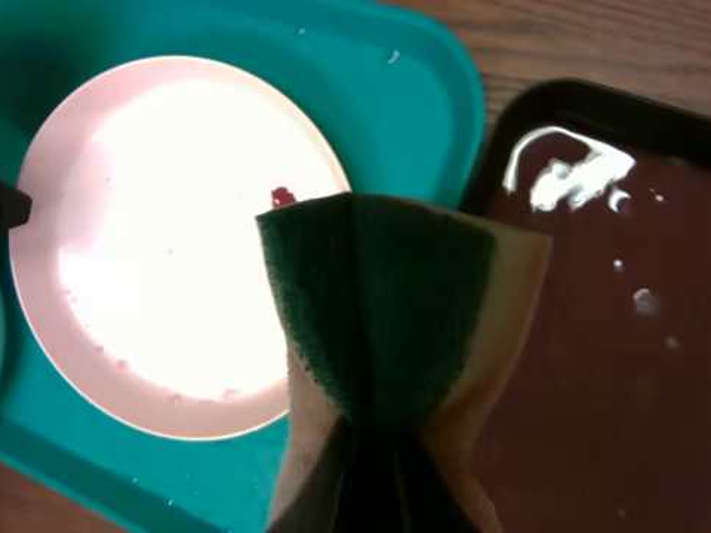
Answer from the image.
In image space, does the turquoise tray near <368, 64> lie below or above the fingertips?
above
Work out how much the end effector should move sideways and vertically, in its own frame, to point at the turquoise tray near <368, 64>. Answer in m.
left 0.003 / up 0.063
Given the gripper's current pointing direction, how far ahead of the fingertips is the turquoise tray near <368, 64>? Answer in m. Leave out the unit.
0.174
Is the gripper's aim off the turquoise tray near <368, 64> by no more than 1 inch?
no
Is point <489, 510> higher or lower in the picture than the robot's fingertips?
lower
